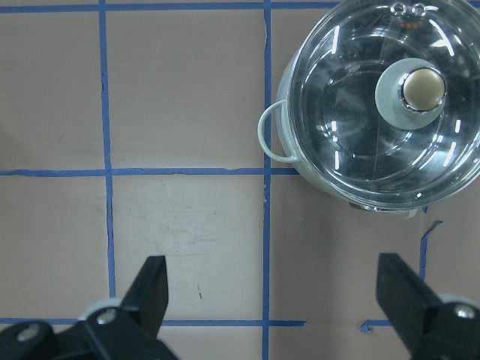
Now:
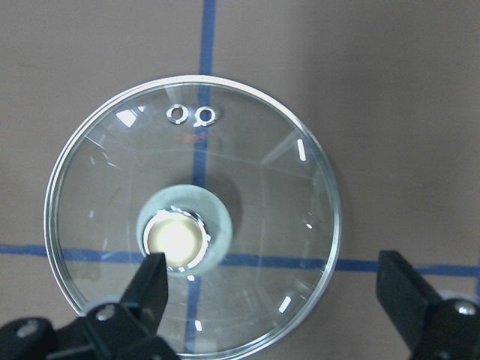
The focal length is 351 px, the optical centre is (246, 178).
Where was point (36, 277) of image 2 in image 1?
[20, 186]
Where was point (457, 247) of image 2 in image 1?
[250, 157]
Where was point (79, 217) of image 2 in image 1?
[41, 151]
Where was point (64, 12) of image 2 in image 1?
[26, 38]
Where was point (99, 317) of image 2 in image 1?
on the gripper
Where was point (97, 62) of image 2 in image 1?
[45, 65]
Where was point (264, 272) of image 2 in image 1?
[145, 177]
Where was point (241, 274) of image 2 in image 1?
[133, 179]
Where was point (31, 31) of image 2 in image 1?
[9, 49]
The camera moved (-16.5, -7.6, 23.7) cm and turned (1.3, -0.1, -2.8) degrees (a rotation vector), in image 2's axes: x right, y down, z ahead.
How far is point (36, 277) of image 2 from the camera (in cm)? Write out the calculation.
Match in image 1: (20, 186)
Lens distortion: small
Corrected for the turn = (20, 186) rotated by (-1.3, 0.1, 2.8) degrees = (20, 183)
Disparity in y = 183 - 277 = -94 px
Pixels from centre = 183 - 178 = 5 px
Depth = (focal length * move down - pixels from centre * move ahead) / disparity = (351 * (-7.6) - 5 * 23.7) / (-94) = (-2667.6 - 118.5) / (-94) = -2786.1 / (-94) = 29.6 cm
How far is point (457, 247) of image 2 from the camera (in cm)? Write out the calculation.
Match in image 1: (250, 157)
Lens distortion: small
Corrected for the turn = (250, 157) rotated by (-1.3, 0.1, 2.8) degrees = (251, 165)
Disparity in x = 251 - 457 = -206 px
Pixels from centre = 251 - 246 = 5 px
Depth = (focal length * move right - pixels from centre * move ahead) / disparity = (351 * (-16.5) - 5 * 23.7) / (-206) = (-5791.5 - 118.5) / (-206) = -5910 / (-206) = 28.7 cm
